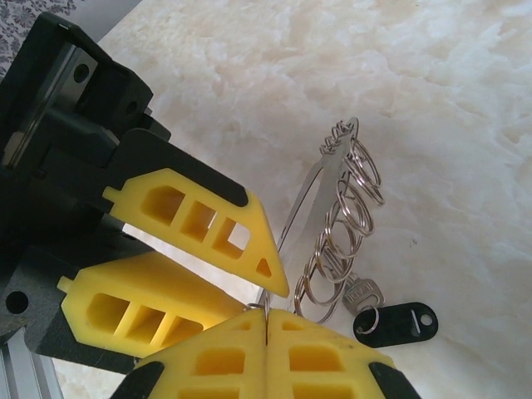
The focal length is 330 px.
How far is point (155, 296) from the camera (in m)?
0.099
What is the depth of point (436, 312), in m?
0.192
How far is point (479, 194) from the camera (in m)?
0.212
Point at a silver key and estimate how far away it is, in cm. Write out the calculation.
Position in the image: (361, 290)
Edges: (342, 301), (376, 285)
Apparent size = √((376 − 342)² + (301 − 285)²) = 38 px
Actual size ≈ 2.4 cm
Distance from the camera = focal length × actual size / apparent size = 330 × 2.4 / 38 = 20.8 cm
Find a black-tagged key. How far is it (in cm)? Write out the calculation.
Position in the image: (407, 323)
Edges: (353, 330), (436, 319)
Apparent size = √((436 − 353)² + (330 − 319)²) = 84 px
Actual size ≈ 4.9 cm
Distance from the camera = focal length × actual size / apparent size = 330 × 4.9 / 84 = 19.3 cm
